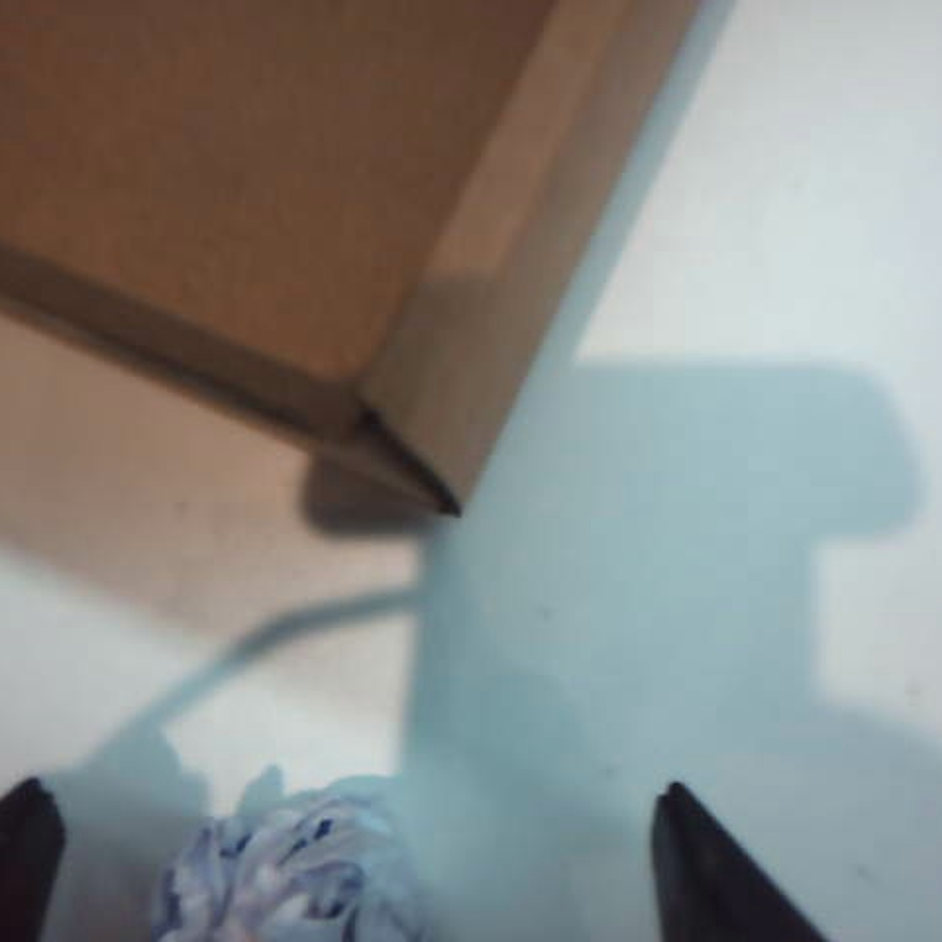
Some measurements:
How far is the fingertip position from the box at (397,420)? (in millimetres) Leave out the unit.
52
